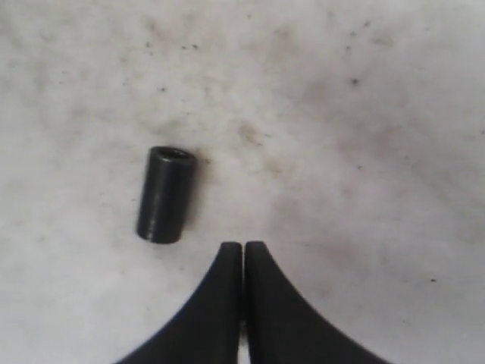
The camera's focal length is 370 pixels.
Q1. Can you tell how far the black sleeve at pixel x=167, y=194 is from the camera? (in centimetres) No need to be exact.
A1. about 14 centimetres

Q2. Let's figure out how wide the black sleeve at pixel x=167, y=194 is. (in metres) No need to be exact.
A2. about 0.02 metres

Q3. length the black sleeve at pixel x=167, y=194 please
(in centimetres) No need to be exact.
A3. about 4 centimetres

